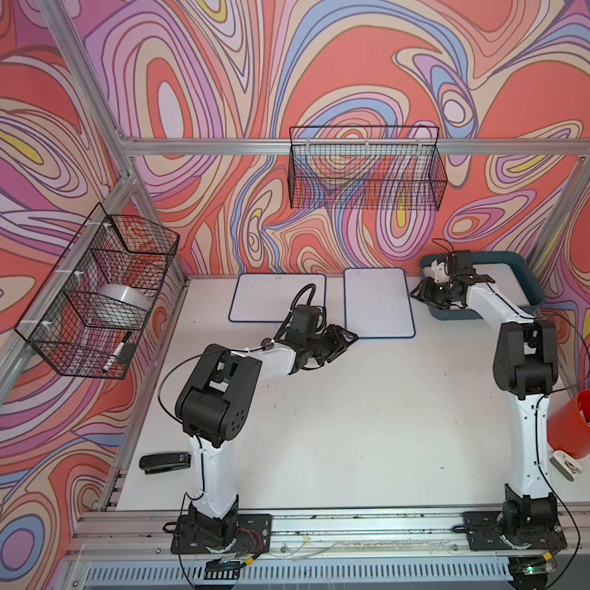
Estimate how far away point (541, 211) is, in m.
1.085
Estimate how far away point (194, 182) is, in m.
1.002
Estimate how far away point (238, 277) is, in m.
1.226
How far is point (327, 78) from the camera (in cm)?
82.4
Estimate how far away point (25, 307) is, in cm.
60.3
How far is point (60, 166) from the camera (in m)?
0.729
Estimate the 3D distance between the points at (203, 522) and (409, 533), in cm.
42.2
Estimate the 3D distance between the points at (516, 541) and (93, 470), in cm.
91.9
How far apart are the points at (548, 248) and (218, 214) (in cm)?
103.2
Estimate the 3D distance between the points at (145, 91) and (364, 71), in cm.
50.1
